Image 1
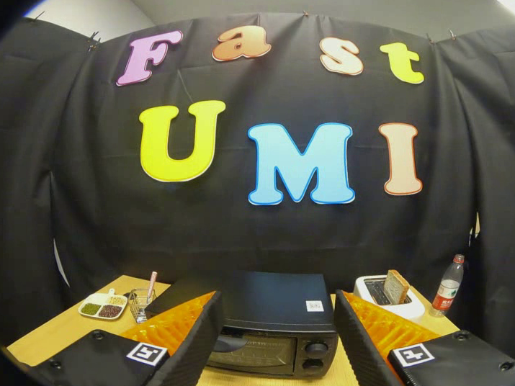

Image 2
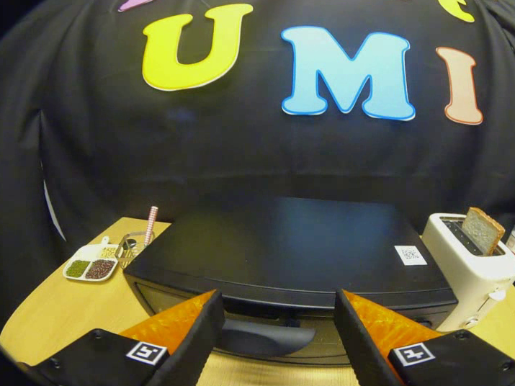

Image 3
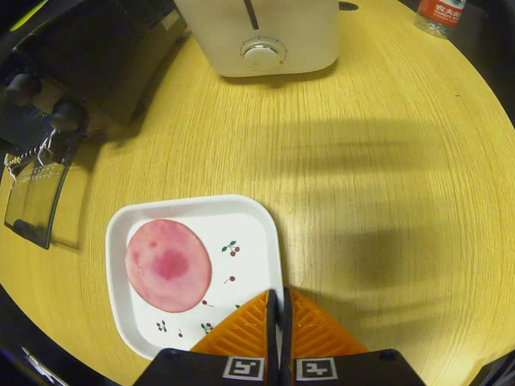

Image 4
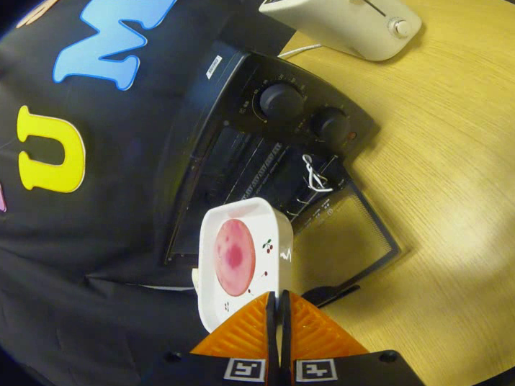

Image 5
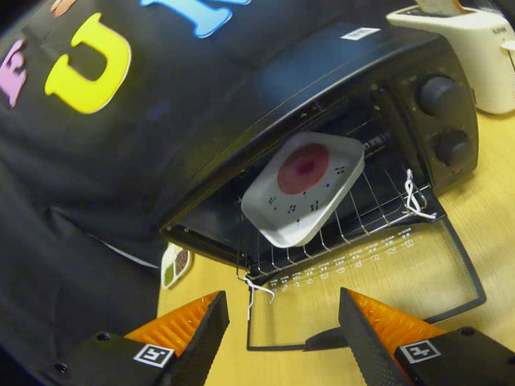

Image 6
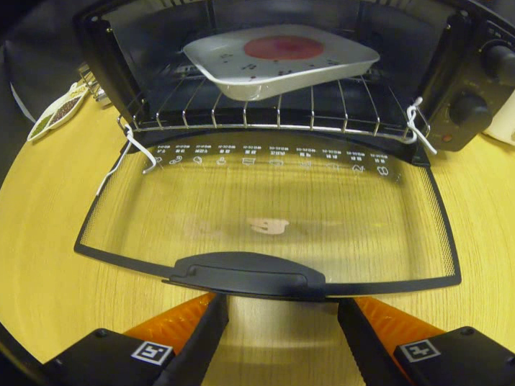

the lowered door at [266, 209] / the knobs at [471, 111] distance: 194 mm
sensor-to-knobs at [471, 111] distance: 109 mm
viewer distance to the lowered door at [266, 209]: 178 mm
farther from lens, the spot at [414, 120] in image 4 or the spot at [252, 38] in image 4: The spot at [252, 38] in image 4
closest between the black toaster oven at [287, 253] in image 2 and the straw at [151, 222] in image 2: The black toaster oven
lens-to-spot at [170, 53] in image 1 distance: 748 mm
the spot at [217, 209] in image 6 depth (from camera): 181 mm
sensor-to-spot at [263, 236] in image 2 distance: 258 mm
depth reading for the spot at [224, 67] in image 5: 459 mm
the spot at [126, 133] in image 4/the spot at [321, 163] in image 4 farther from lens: The spot at [126, 133] in image 4
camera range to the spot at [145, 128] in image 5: 536 mm
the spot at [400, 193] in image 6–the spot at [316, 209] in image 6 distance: 78 mm
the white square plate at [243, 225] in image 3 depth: 168 mm
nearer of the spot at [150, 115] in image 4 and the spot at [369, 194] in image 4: The spot at [369, 194] in image 4
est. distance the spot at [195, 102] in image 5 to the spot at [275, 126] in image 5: 458 mm
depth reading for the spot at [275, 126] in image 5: 134 mm
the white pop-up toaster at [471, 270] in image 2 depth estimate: 184 mm
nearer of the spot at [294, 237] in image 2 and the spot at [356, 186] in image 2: The spot at [294, 237] in image 2
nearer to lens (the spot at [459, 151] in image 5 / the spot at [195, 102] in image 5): The spot at [459, 151] in image 5
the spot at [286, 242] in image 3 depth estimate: 158 mm
